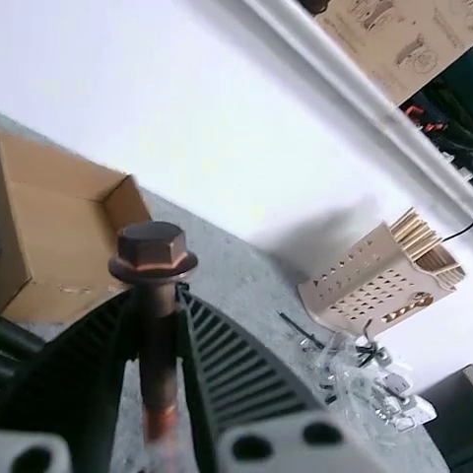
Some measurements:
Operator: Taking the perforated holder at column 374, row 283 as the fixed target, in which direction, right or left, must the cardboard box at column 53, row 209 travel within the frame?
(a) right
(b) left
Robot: a
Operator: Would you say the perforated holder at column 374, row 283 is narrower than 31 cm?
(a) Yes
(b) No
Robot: a
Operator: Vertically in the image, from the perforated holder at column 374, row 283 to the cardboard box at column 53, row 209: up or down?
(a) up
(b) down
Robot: a
